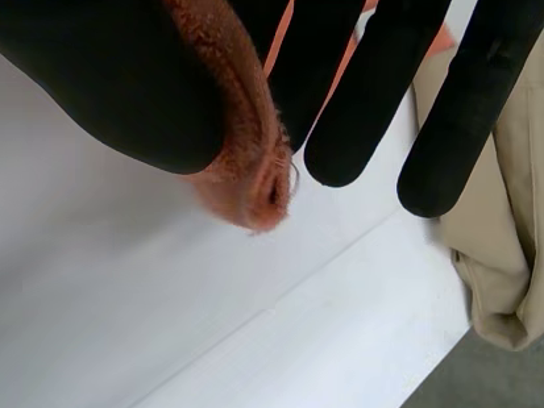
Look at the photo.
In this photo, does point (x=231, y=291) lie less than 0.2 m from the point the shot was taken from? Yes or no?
No.
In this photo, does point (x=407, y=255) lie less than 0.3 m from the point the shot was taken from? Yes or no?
No.
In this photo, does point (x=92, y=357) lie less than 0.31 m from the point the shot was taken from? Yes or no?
Yes.
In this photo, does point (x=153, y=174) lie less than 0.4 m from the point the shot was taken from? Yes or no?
Yes.
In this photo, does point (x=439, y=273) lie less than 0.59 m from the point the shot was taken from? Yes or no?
Yes.
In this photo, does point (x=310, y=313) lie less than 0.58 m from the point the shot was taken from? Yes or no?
Yes.
